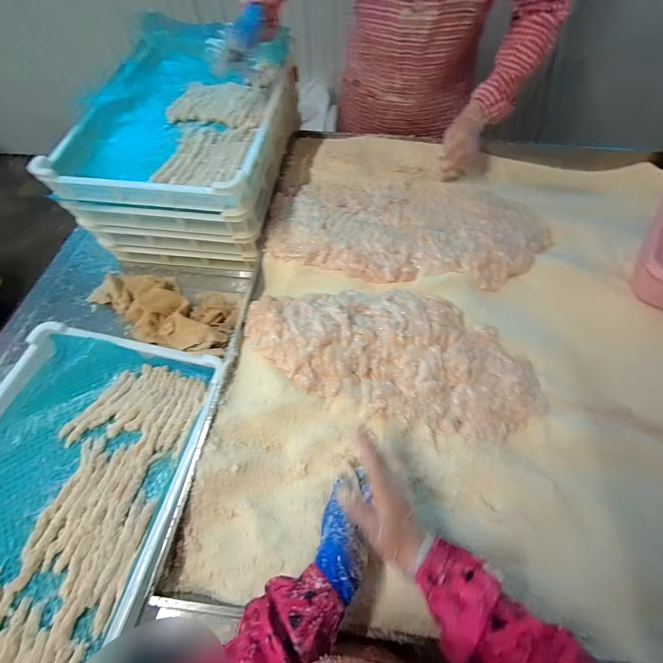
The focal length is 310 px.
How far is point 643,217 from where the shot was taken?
0.70 m

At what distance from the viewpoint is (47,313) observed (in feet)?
2.30

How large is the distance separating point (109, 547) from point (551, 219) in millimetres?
1086

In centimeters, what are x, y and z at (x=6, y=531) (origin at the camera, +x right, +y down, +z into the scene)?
(-51.6, 31.7, 50.1)

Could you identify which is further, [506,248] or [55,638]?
[506,248]

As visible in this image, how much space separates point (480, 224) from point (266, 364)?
0.56 metres

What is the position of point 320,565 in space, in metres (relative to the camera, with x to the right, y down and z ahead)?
(-0.012, 0.257, 0.343)

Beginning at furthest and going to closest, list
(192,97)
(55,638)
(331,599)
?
(192,97), (55,638), (331,599)

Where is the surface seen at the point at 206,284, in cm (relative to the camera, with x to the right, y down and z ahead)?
(-30.3, -11.5, 75.2)

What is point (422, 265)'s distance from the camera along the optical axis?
639 mm

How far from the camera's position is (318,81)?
166.9cm

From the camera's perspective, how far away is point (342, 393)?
0.52 metres

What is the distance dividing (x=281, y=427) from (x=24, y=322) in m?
0.64

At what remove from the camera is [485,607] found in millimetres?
290

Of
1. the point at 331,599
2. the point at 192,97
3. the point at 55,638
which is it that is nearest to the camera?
the point at 331,599

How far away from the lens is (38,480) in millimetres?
535

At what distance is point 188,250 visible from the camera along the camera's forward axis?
0.70 meters

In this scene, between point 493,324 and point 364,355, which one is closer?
point 364,355

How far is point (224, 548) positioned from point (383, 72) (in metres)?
1.08

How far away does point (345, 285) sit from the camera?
638 mm

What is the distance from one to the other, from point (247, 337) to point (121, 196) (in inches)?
14.32

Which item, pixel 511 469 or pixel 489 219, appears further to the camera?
pixel 489 219
